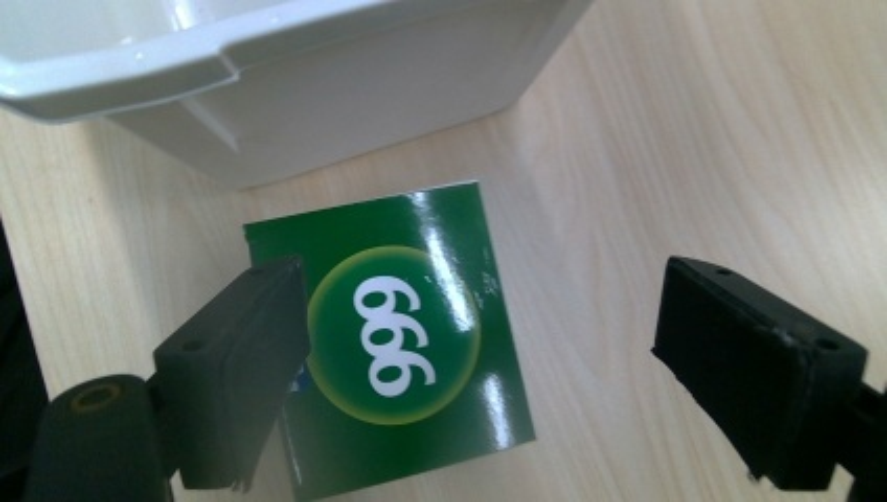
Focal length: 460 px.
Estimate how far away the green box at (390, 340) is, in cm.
14.2
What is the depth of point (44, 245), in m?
0.20
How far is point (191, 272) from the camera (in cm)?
20.8
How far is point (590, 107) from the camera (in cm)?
23.8
